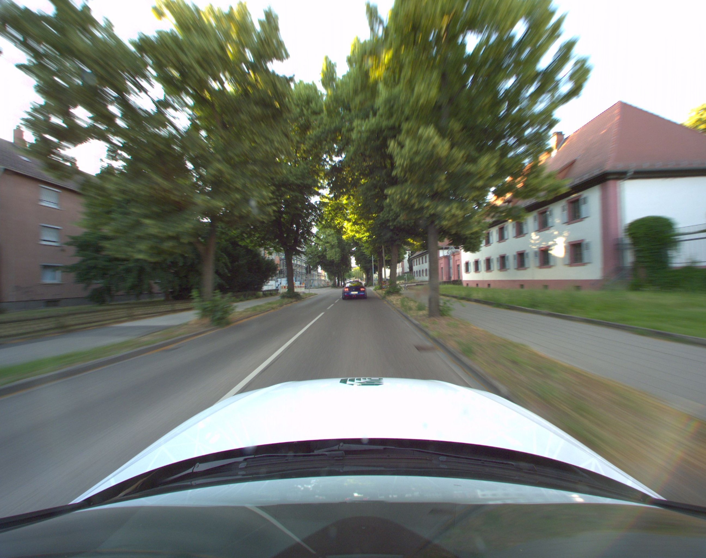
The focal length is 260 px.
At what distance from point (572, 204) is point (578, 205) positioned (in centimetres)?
59

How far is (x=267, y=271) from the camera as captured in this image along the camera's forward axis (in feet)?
96.0

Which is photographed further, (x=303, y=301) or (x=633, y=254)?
(x=303, y=301)

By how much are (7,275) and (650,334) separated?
100 ft

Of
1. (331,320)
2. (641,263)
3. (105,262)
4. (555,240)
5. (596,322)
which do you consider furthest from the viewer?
(555,240)

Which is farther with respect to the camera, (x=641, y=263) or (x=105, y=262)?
(x=105, y=262)

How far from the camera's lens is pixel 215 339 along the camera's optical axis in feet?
25.9

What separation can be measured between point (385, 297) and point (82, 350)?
51.2ft

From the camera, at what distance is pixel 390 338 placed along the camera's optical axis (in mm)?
7031

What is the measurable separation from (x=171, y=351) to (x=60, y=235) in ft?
74.6

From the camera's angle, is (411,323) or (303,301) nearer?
(411,323)

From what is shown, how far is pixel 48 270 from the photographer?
19.4 m

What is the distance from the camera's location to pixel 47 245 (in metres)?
19.0

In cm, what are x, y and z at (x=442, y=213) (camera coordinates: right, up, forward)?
(260, 195, 810)

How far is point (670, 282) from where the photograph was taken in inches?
493

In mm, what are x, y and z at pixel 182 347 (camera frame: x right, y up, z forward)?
(-4677, -1845, 7037)

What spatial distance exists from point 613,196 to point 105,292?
34.2 metres

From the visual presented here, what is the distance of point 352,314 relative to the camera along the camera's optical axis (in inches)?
472

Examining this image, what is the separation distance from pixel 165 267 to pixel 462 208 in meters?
19.4

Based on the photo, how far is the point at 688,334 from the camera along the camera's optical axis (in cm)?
528

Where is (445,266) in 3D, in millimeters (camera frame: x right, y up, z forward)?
(15443, 1990, 46669)

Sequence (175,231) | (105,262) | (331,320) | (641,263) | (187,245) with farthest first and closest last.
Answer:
1. (105,262)
2. (641,263)
3. (331,320)
4. (187,245)
5. (175,231)

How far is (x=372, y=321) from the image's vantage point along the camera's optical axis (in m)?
10.00
